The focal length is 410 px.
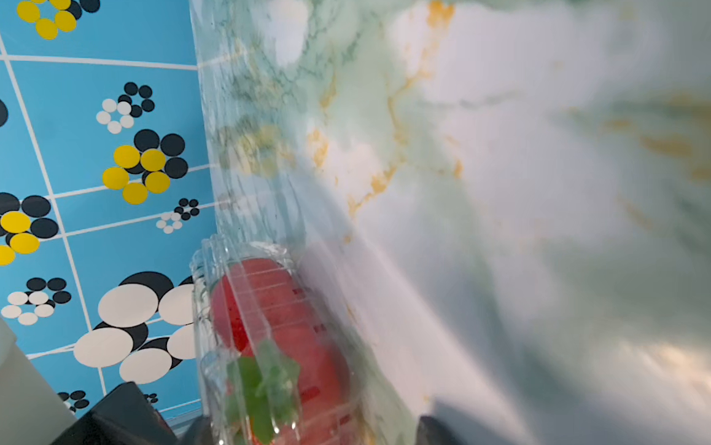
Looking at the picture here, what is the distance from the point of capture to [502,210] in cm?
6.6

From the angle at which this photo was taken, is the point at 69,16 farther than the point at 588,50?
Yes

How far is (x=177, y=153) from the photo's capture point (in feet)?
1.543

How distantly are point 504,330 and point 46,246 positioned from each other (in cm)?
54.9

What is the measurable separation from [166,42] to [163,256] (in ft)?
0.879

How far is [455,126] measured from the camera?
0.071 meters

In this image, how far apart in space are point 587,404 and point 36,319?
63.6 cm

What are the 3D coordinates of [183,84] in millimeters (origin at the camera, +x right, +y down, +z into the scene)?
(-192, -144, 431)

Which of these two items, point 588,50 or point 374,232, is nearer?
point 588,50

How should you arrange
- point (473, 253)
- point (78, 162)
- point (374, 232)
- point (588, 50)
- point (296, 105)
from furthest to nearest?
point (78, 162)
point (296, 105)
point (374, 232)
point (473, 253)
point (588, 50)

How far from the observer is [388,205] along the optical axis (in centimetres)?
9.4

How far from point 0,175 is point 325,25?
463 millimetres

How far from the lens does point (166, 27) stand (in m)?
0.393

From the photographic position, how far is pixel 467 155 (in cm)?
7.0

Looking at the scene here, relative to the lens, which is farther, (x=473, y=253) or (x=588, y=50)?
(x=473, y=253)

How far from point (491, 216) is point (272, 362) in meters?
0.085

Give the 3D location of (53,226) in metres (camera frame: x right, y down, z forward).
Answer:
(-0.357, 0.004, 0.442)

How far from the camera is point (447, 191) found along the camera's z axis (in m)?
0.076

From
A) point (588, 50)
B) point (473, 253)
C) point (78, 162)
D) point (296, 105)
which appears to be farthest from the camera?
point (78, 162)

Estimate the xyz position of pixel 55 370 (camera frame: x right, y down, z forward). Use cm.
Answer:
(-43.8, 20.2, 55.5)

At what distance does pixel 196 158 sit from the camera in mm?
484

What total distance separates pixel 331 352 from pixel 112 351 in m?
0.590

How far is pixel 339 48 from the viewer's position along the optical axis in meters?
0.101
